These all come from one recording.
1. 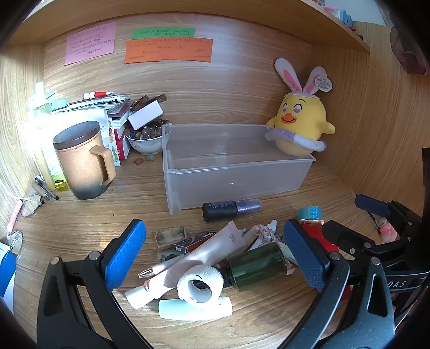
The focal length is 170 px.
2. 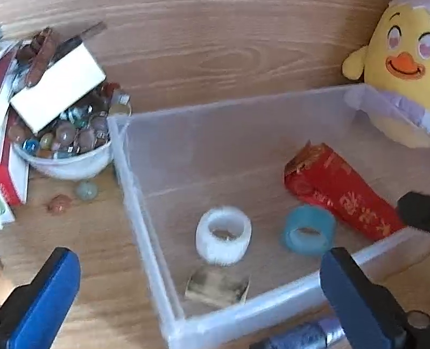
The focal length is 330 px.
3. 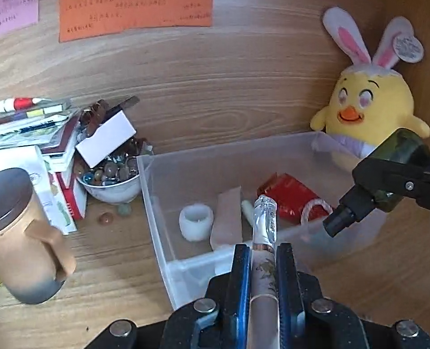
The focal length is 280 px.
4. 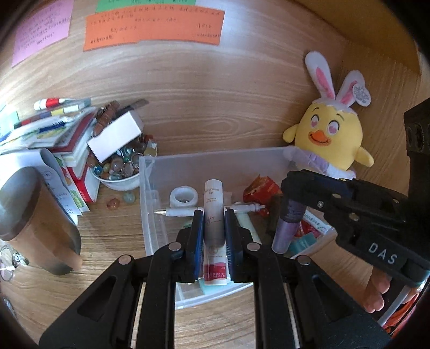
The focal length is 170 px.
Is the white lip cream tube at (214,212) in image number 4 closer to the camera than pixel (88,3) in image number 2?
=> yes
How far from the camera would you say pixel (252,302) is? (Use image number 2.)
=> 14.3 cm
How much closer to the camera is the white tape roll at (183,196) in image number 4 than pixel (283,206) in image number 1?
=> 5.1 cm
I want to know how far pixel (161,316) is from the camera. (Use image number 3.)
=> 22.5 cm
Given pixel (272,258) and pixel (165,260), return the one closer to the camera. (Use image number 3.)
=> pixel (272,258)
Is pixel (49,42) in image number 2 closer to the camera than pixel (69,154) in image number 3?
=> yes
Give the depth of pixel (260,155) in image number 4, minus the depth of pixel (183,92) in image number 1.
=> -12.4 cm
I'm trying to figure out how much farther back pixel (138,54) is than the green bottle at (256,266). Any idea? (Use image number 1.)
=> 14.1 cm
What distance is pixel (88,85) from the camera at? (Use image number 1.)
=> 27.2 cm
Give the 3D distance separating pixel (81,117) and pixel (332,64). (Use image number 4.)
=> 49.1 cm
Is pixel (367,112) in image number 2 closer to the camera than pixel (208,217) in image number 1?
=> no
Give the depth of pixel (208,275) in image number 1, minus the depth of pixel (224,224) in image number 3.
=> -16.7 cm
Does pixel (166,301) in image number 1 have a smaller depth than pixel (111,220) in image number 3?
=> yes
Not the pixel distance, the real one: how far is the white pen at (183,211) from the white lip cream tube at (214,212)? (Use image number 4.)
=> 8.6 cm
